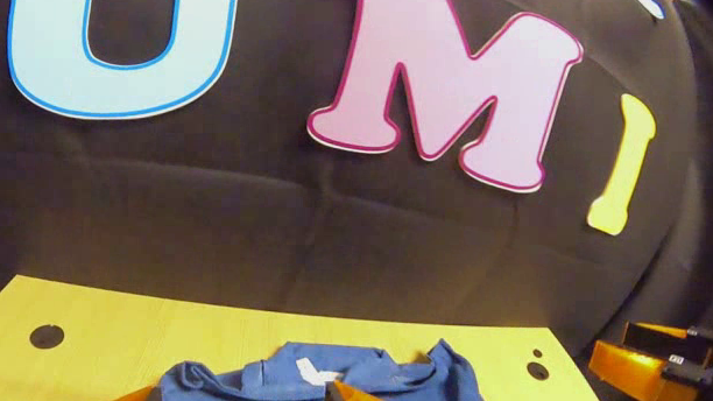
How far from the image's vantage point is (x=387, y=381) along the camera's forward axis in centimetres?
47.2

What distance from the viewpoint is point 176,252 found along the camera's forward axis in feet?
1.526

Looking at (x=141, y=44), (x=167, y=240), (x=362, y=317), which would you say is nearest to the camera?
(x=141, y=44)

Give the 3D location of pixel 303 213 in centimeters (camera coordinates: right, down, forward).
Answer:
(-6.8, 1.9, 47.6)

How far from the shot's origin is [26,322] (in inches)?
14.91

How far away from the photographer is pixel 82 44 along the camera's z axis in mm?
307

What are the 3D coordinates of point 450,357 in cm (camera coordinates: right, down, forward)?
(17.2, 27.9, 56.2)

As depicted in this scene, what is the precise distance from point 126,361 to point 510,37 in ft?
2.348

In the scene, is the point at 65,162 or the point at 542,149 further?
the point at 542,149

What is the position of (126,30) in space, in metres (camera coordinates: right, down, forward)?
(-0.228, -0.231, 0.320)

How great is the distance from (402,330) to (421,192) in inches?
11.29

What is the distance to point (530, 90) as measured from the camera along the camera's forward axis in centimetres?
45.6

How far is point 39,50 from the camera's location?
289 millimetres

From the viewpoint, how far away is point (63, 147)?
1.162 feet

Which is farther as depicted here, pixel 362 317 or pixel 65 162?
pixel 362 317

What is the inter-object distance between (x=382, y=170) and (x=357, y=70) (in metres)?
0.144

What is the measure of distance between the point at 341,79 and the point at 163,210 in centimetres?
28.7

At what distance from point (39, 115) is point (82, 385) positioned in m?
0.409

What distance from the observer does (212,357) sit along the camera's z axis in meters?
0.446

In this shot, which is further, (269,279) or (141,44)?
(269,279)

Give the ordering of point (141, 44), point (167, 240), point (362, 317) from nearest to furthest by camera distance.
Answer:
1. point (141, 44)
2. point (167, 240)
3. point (362, 317)

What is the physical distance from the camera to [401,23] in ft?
1.285

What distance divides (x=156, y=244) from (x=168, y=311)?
0.148 metres
